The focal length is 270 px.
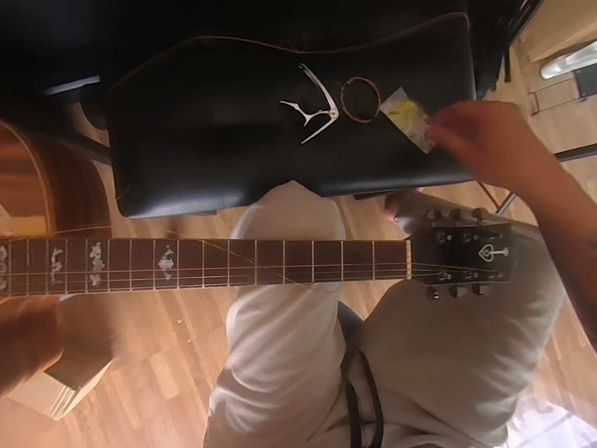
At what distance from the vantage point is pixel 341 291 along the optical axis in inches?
36.19

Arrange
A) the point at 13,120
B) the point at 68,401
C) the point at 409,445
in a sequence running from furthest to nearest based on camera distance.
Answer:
the point at 68,401 → the point at 13,120 → the point at 409,445

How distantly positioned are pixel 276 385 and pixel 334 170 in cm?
30.6

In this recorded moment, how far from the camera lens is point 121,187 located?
1.151 ft

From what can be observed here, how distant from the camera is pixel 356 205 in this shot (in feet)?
2.955

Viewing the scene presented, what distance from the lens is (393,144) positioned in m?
0.402

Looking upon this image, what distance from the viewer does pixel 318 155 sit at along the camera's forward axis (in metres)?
0.411

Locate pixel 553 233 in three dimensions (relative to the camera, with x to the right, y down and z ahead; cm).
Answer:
(26.2, 0.9, 27.3)

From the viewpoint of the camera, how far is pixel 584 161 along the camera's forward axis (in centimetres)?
103.2

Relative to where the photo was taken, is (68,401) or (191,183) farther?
(68,401)

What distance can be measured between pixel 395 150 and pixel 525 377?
1.240 feet

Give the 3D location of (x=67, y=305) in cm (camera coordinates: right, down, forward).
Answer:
(-67.9, 23.9, 78.0)

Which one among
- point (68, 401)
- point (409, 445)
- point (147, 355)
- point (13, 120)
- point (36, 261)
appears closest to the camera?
point (36, 261)

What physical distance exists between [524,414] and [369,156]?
1.407 meters

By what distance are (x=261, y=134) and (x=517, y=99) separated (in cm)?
113.6

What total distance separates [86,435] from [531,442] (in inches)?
64.38

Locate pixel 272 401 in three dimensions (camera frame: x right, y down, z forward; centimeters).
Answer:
(-3.0, 20.6, 30.8)

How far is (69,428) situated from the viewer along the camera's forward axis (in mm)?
784

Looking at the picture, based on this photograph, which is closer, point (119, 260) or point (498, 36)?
point (119, 260)

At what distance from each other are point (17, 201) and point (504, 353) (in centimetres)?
62.5

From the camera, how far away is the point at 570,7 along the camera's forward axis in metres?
0.848

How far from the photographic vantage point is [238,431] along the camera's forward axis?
326 millimetres

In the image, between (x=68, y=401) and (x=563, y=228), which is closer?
(x=563, y=228)
